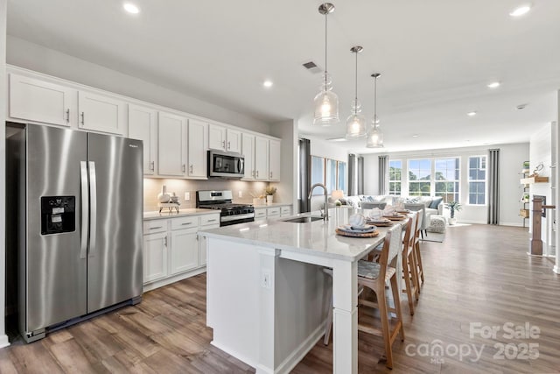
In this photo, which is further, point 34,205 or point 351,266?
point 34,205

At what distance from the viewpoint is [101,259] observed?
2531 millimetres

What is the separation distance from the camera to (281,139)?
18.7 feet

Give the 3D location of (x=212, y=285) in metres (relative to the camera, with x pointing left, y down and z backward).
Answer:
(0.52, 0.75, -2.08)

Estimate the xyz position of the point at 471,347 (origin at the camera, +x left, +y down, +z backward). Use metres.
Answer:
(-1.47, 1.23, -2.10)

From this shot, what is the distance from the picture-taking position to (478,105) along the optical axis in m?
4.55

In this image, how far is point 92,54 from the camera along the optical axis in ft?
9.47

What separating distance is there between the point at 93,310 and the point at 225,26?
9.11 feet

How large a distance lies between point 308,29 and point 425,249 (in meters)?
4.67

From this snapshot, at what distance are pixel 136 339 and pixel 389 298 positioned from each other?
2426mm

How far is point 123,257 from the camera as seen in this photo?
2.70 m

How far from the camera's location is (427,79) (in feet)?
11.3

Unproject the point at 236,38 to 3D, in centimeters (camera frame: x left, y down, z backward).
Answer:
(40, -138, -255)

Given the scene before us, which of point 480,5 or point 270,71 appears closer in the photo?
point 480,5

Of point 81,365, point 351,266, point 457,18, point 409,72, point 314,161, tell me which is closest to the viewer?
point 351,266

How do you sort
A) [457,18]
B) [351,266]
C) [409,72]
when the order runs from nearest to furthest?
[351,266] < [457,18] < [409,72]

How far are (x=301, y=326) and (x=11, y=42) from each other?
3606 mm

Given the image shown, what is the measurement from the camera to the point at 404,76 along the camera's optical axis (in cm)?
338

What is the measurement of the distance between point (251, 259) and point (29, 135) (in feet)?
6.42

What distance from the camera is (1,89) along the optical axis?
207cm

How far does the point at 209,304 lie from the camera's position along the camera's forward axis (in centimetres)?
210

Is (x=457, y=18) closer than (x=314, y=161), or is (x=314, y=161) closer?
(x=457, y=18)

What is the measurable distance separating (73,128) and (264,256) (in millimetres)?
2426
